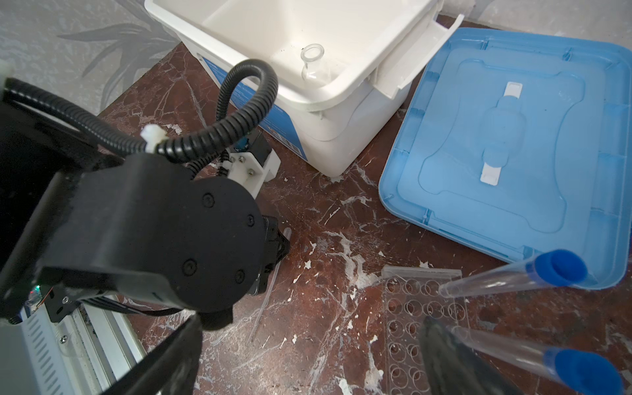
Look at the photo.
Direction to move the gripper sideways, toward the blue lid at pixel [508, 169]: right.
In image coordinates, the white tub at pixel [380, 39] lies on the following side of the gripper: right.
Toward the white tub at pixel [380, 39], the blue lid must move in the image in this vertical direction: up.
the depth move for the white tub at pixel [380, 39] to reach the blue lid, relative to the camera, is farther
